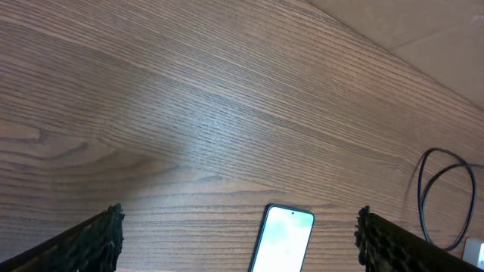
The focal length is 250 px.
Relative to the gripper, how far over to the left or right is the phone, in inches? The side offset from the fingertips to the phone works out to 2.4 inches right.
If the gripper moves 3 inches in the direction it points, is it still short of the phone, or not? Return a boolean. true
